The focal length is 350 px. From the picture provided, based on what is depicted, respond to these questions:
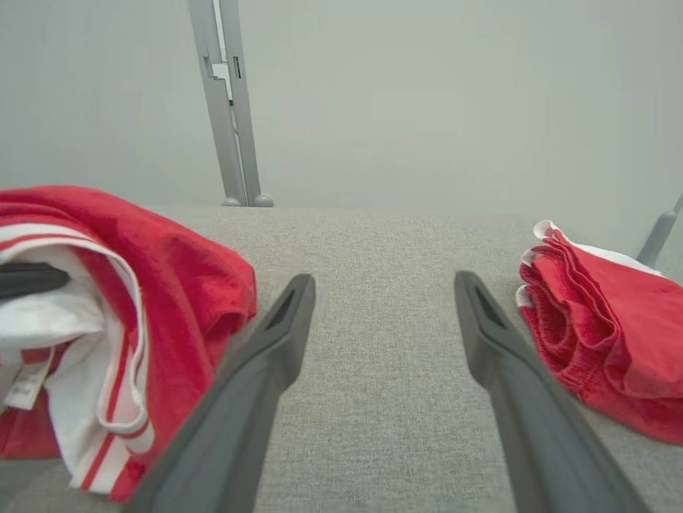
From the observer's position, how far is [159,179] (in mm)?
746

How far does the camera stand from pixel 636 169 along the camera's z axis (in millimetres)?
704

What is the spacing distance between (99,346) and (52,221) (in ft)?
0.195

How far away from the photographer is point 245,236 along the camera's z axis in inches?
14.34

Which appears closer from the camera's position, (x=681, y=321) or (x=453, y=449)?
(x=453, y=449)

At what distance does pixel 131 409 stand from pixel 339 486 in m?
0.101

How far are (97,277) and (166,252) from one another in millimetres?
30

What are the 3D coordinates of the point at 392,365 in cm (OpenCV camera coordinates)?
(3.3, 7.2, 22.7)

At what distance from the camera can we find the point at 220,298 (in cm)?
19.8

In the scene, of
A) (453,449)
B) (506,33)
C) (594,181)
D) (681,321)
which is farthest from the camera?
(594,181)

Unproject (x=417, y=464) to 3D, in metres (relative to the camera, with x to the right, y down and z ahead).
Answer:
(0.040, 0.108, 0.178)

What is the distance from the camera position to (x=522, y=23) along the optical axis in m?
0.576

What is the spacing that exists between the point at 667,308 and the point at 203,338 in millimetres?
321

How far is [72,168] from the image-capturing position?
2.421ft

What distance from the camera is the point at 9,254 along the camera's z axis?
0.139m

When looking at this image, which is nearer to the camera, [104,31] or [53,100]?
[104,31]

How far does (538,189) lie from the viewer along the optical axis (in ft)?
2.432

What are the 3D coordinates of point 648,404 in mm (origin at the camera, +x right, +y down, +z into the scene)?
(177, 86, 183)

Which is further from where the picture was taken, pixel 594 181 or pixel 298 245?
pixel 594 181

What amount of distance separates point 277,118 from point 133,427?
641 millimetres

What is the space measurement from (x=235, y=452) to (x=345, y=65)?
0.682 m

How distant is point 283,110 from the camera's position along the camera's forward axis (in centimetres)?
67.7

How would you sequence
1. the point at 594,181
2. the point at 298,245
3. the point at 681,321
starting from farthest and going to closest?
the point at 594,181
the point at 298,245
the point at 681,321
